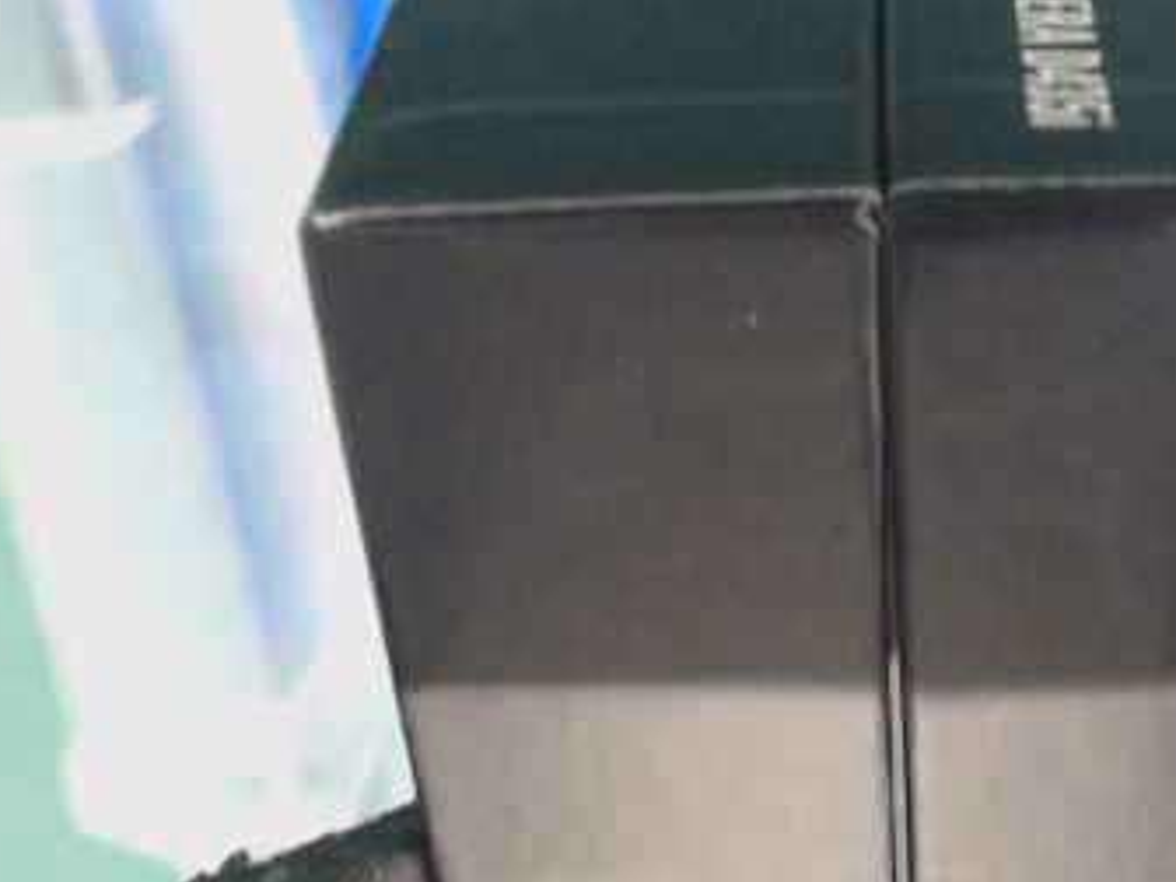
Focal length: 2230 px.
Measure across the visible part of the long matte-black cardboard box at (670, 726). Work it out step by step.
Physical size ≈ 2.9 cm
Edge pixels: (412, 735), (888, 720)
Size in the image = √((888 - 412)² + (735 - 720)²) = 476 px
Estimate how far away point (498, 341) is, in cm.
12.1
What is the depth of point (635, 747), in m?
0.138
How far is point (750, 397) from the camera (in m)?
0.123
